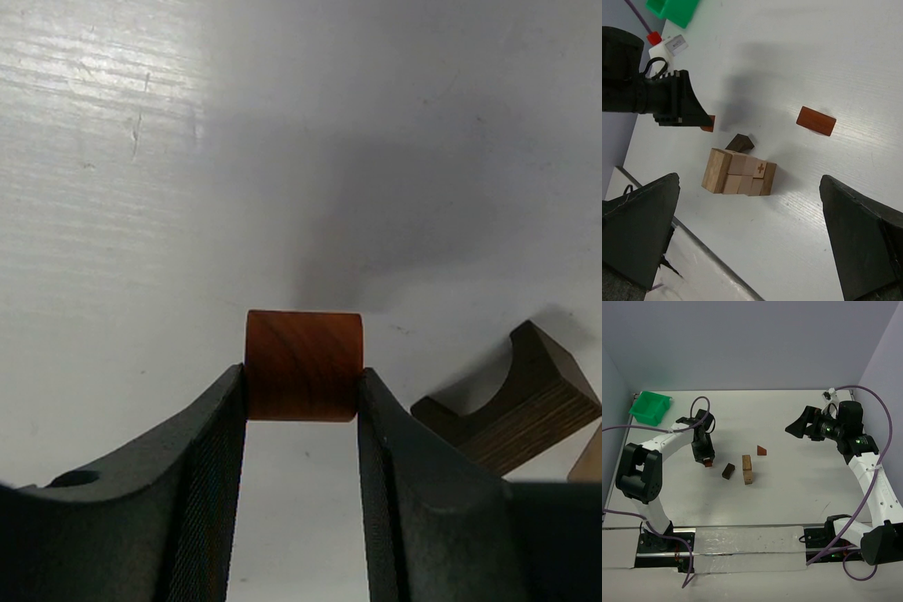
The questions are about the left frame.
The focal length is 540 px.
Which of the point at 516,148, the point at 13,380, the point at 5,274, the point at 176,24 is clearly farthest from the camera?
the point at 13,380

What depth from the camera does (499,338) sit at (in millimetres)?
196

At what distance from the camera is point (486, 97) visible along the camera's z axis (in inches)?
5.62

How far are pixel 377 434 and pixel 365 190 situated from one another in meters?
0.084

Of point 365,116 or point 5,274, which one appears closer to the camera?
point 365,116

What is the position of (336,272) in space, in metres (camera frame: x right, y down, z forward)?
(0.012, -0.009, 0.176)

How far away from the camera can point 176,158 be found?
0.151 metres

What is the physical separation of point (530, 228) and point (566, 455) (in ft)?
0.425

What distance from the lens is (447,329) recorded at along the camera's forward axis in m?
0.192

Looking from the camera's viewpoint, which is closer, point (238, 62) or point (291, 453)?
point (238, 62)

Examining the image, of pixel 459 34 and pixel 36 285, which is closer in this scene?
pixel 459 34

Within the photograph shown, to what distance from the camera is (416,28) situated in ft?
0.434

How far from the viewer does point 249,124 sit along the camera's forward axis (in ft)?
0.481

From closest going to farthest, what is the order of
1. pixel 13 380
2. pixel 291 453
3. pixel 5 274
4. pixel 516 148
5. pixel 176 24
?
1. pixel 176 24
2. pixel 516 148
3. pixel 5 274
4. pixel 13 380
5. pixel 291 453

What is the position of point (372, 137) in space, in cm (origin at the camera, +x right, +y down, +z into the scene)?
(2.0, -4.5, 14.9)

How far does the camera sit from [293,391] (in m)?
0.138

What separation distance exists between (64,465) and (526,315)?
199 mm

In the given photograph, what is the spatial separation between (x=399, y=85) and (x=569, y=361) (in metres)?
0.117

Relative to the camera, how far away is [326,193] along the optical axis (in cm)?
15.9

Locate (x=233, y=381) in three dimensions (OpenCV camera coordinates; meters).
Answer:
(-0.016, 0.019, 0.130)

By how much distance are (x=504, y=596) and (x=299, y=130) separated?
13.0 cm

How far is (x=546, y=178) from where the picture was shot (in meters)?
0.157

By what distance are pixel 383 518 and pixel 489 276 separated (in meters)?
0.118
